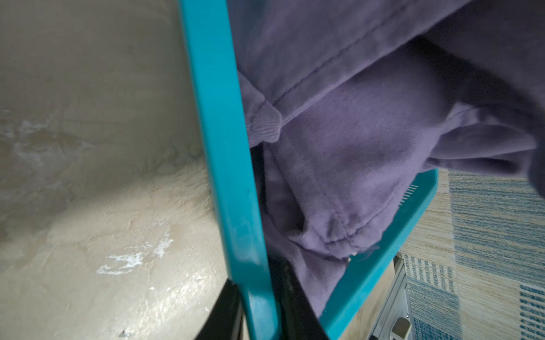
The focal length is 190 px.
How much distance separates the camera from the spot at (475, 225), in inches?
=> 15.5 in.
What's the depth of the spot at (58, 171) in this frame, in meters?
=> 0.107 m.
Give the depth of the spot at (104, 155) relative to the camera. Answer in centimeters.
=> 11.9 cm.
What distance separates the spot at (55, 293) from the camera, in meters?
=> 0.106 m.
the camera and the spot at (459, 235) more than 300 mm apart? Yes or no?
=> Yes.
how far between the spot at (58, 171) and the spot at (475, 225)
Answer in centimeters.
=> 63.4 cm.
